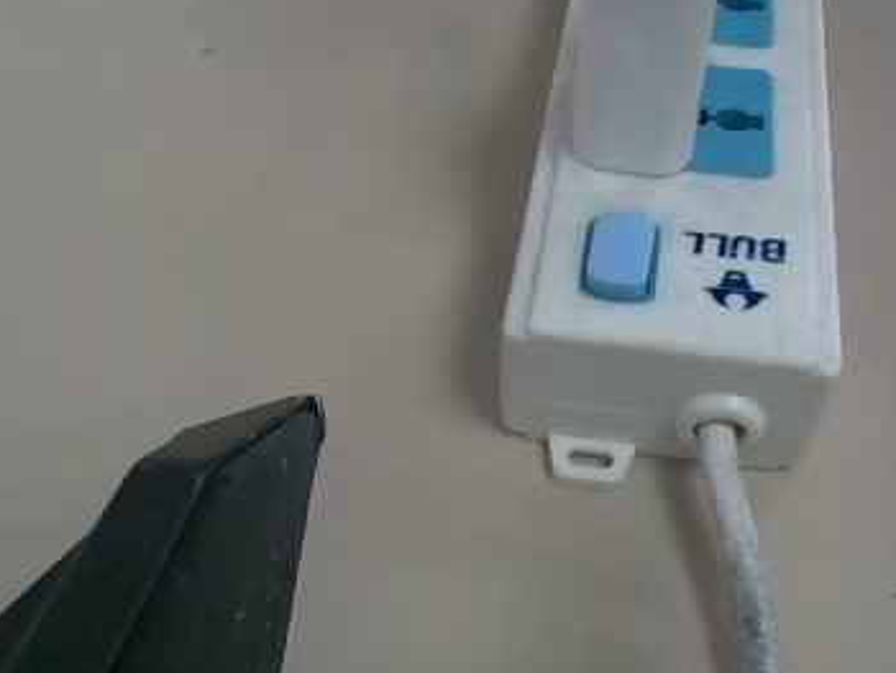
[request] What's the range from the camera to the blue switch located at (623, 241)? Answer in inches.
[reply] 6.8
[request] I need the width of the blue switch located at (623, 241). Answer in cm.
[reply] 1.2
